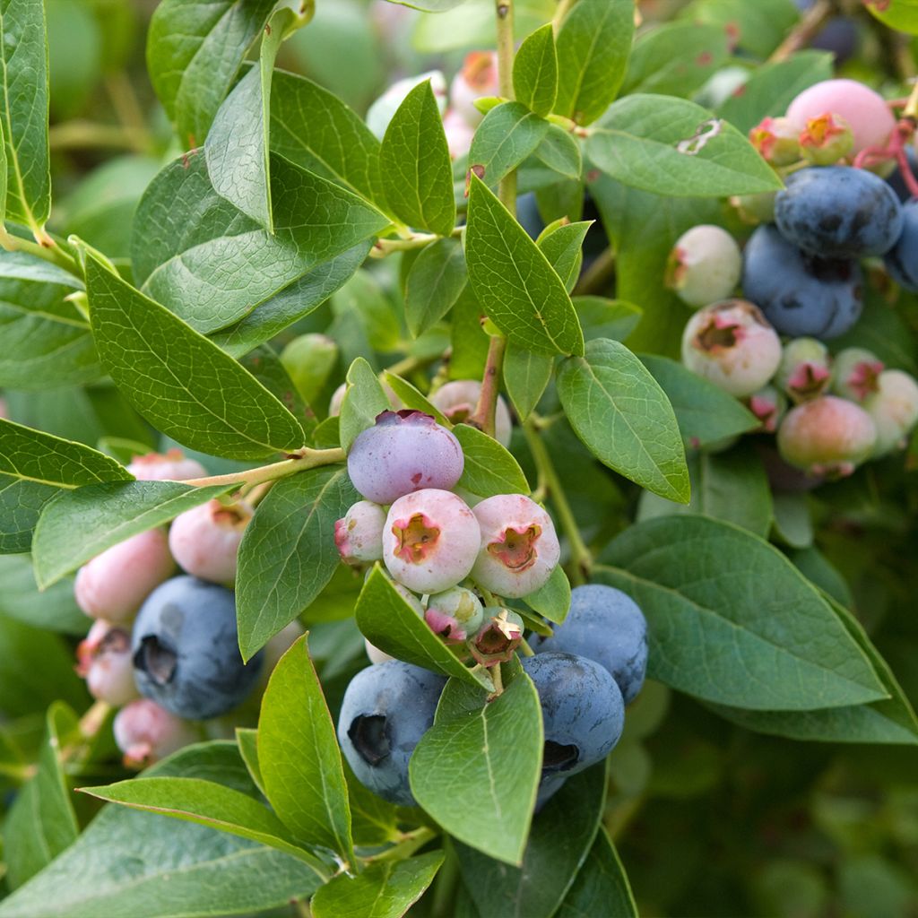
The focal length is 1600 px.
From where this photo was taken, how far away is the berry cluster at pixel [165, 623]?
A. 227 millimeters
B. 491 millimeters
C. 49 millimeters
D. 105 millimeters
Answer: A.
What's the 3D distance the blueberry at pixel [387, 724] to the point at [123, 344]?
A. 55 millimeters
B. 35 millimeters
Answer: A.
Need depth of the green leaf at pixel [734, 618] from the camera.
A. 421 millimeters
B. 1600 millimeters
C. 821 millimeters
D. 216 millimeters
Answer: D.
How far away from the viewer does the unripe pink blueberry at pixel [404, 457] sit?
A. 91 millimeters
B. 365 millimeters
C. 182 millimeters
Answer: C.
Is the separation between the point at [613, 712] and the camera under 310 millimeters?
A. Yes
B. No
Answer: A.
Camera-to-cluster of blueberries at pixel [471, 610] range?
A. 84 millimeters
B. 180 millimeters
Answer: B.
